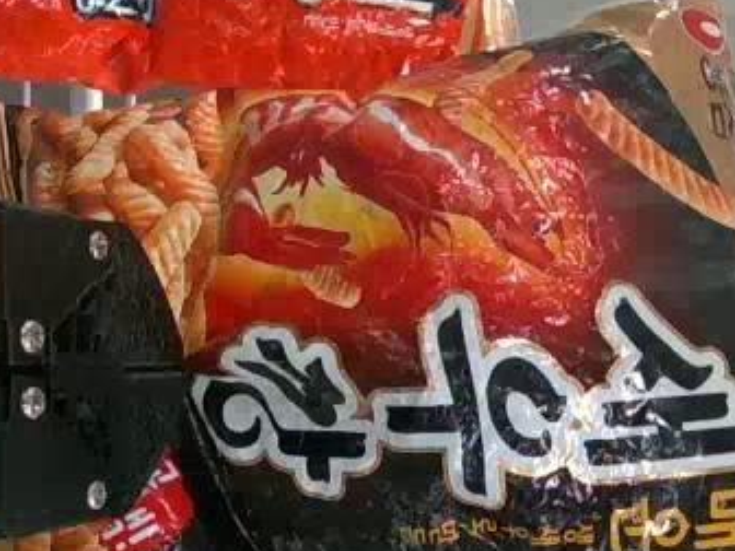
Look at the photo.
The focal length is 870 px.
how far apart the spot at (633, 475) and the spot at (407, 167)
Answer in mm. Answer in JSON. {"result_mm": 84}
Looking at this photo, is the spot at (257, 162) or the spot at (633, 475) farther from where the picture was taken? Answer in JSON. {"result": "spot at (257, 162)"}
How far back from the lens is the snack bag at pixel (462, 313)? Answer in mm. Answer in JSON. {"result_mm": 183}
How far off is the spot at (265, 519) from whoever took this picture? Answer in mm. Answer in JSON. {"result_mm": 189}
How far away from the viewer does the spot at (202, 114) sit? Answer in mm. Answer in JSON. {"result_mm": 241}
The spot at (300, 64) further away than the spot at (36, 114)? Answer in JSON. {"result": true}
